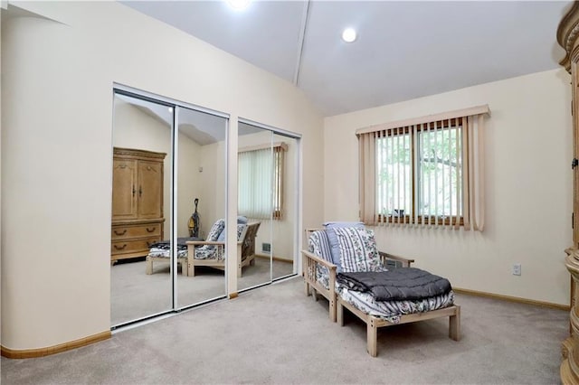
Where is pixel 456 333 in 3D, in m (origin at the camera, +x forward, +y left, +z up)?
(2.32, -1.30, -1.10)

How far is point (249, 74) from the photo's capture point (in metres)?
3.58

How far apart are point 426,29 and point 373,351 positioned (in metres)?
2.98

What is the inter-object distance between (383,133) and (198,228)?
2818mm

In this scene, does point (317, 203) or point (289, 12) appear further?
point (317, 203)

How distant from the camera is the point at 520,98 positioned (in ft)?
10.8

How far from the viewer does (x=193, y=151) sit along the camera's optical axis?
3.07 meters

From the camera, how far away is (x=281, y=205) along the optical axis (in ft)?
13.9

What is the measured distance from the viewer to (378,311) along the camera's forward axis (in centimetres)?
216

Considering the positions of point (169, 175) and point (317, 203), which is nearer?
point (169, 175)

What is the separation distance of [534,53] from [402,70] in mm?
1247

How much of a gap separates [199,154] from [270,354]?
2.03 m

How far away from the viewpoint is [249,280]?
3.72 m

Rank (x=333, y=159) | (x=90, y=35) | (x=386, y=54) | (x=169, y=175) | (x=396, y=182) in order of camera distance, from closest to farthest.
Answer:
(x=90, y=35) < (x=169, y=175) < (x=386, y=54) < (x=396, y=182) < (x=333, y=159)

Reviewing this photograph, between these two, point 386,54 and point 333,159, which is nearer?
point 386,54

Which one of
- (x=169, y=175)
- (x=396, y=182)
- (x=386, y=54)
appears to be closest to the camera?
(x=169, y=175)

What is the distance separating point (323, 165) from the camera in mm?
4867

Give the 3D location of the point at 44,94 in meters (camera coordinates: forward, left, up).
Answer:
(2.12, 1.73, 0.70)

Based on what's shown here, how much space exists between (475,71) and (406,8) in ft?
3.91

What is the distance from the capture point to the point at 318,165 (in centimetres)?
478

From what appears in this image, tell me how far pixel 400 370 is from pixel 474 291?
2.17 meters

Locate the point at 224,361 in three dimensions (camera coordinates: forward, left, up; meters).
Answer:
(2.03, 0.44, -1.15)

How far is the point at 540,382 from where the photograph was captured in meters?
1.81
